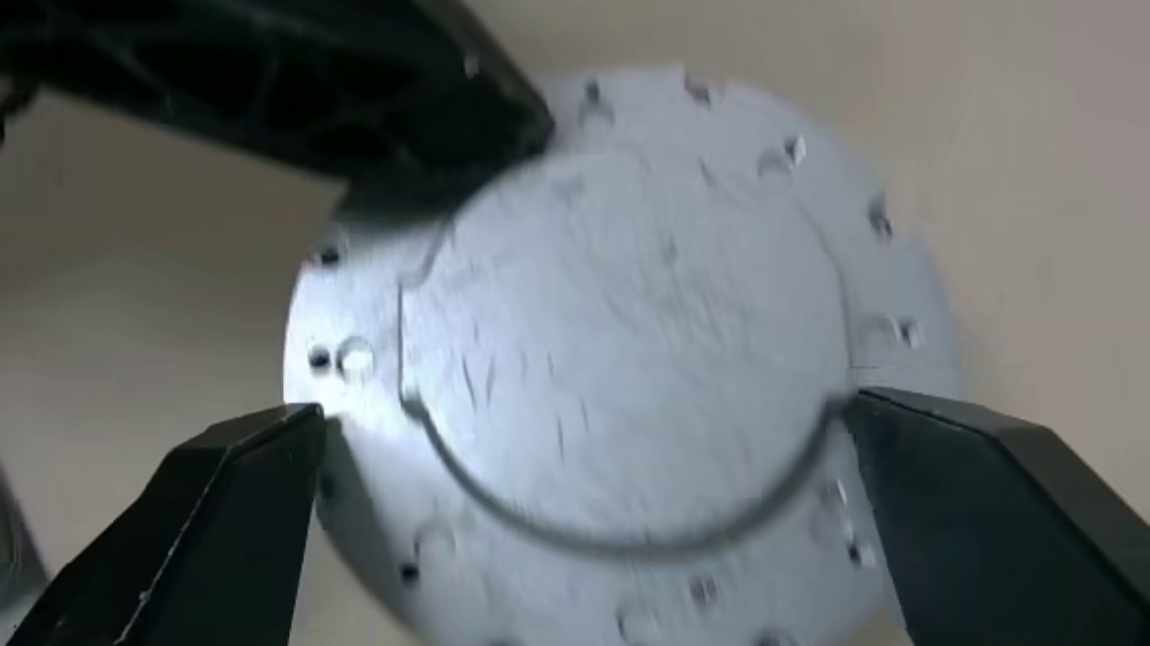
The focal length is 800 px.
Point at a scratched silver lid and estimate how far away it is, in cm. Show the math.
Pixel: (580, 375)
Opposite edges: (366, 584), (894, 229)
Apparent size = sqrt((894 - 366)^2 + (584 - 229)^2) = 636 px
Real size: about 8.2 cm
Depth = focal length * real size / apparent size = 800 * 8.2 / 636 = 10.3 cm
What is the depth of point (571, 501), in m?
0.095
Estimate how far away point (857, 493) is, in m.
0.093
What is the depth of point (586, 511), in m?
0.095
